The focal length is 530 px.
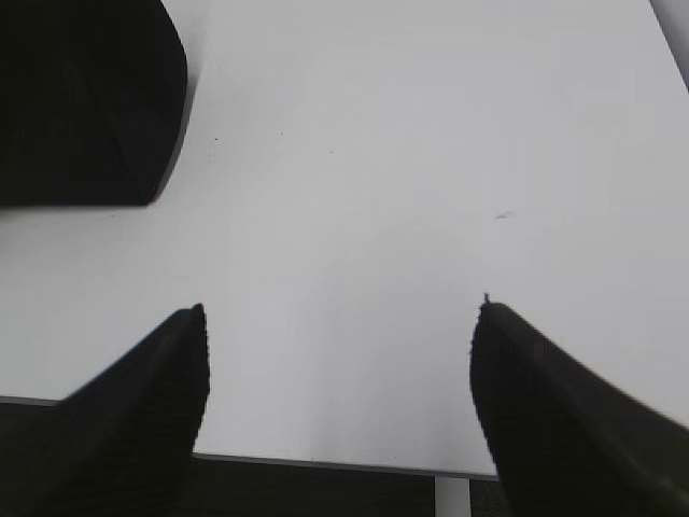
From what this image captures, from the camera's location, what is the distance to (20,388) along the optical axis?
0.334 m

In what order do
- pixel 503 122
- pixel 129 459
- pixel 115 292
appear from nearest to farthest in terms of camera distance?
pixel 129 459 < pixel 115 292 < pixel 503 122

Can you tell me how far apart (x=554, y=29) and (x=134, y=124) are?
0.379 m

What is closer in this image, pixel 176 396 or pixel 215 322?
pixel 176 396

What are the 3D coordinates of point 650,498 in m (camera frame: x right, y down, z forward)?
(0.032, 0.028, 0.057)

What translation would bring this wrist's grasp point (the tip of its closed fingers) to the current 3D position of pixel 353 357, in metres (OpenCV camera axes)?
(0.005, 0.050, 0.217)

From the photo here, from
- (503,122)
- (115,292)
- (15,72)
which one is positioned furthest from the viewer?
(503,122)

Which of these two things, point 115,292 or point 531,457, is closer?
point 531,457

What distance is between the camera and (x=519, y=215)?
1.274 feet

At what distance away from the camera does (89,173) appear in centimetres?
37.4

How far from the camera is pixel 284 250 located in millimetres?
379

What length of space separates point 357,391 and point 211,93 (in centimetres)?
28.6

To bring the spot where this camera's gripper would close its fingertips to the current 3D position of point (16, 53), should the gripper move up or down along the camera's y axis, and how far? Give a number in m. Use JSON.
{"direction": "up", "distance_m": 0.131}

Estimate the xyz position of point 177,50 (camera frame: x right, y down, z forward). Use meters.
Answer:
(-0.134, -0.149, 0.419)

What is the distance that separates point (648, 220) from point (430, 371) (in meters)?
0.198

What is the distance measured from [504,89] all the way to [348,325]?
0.824 feet

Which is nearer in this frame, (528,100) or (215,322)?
(215,322)

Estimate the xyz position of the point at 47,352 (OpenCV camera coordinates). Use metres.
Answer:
(-0.194, 0.074, 0.345)

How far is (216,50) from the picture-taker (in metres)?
0.488

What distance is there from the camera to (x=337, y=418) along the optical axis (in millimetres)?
319

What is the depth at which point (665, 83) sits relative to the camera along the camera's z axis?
0.453m

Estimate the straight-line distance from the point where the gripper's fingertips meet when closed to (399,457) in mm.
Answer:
214

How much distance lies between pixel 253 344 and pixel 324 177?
0.464ft

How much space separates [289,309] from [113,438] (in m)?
0.283

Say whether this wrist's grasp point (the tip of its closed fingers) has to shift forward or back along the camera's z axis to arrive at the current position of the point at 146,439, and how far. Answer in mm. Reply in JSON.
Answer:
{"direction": "back", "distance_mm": 34}

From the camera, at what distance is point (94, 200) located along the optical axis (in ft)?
1.295

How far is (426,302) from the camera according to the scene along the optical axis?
356mm
